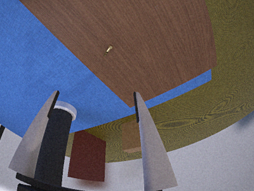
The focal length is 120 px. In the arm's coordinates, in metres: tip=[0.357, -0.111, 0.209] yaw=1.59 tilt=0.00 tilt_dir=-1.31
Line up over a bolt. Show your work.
Bolt: pixel (108, 50)
Going straight down, the gripper lands at: (102, 47)
Offset right in the picture ~ 0.010 m
Offset up in the picture ~ -0.001 m
Picture right, in the arm's axes = (cos(yaw), sin(yaw)) = (cos(1.59), sin(1.59)) = (-0.019, 1.000)
Picture up, in the arm's axes = (-sin(yaw), cos(yaw)) = (-1.000, -0.019)
Move = offset right * picture right + offset up * picture up = 0.010 * (-0.019, 1.000) + (-0.001) * (-1.000, -0.019) = (0.001, 0.010) m
Target = tip + move = (0.357, -0.111) + (0.001, 0.010) = (0.358, -0.101) m
Length of the move = sqrt(0.001**2 + 0.010**2) = 0.010 m
Lined up to begin with (within 0.02 m)? 0.010 < 0.02, so yes
